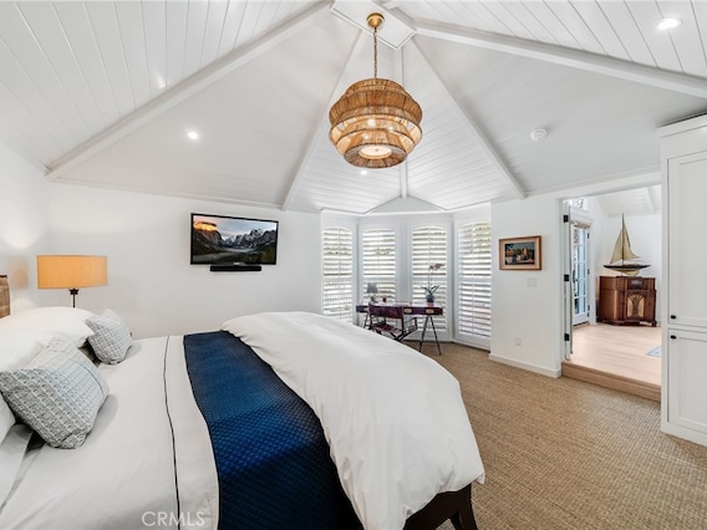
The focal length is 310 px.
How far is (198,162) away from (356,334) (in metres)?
2.74

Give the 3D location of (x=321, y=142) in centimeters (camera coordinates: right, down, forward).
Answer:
(-35, -142, 362)

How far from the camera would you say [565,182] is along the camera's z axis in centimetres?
342

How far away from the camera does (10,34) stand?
60.8 inches

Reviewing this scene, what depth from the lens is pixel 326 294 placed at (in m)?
5.25

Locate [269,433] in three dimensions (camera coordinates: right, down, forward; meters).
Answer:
(-0.31, 0.63, 1.18)

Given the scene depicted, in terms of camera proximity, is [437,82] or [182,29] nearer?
[182,29]

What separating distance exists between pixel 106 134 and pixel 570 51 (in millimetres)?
3771

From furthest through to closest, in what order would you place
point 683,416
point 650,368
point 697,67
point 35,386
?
1. point 650,368
2. point 683,416
3. point 697,67
4. point 35,386

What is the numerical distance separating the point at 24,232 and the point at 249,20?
2469 mm

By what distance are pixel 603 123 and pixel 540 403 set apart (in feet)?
8.65

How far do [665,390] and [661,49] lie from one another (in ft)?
8.05

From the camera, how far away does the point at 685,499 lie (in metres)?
1.66

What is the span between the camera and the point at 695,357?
2.19 metres

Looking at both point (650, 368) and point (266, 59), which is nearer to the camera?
point (266, 59)

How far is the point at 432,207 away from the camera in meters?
5.06

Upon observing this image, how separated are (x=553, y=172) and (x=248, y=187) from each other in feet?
12.0

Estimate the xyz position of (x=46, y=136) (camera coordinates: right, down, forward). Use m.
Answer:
(-2.40, -1.01, 2.60)

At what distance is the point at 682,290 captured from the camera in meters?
2.23

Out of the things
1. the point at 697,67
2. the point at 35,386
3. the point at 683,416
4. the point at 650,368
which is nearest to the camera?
the point at 35,386

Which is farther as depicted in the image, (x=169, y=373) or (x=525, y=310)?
(x=525, y=310)

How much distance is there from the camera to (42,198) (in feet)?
10.1

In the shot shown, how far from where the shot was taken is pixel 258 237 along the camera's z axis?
4368 millimetres
